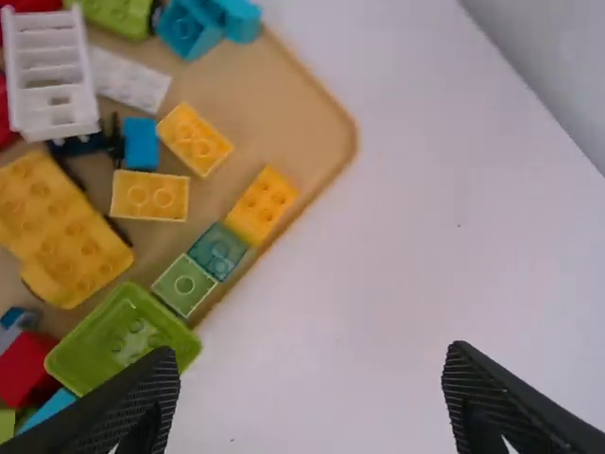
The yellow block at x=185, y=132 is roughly 3.3 cm across.
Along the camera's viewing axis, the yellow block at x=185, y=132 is 26.7 cm out.
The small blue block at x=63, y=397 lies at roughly 21.7 cm from the camera.
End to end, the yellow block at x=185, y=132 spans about 5.0 cm.
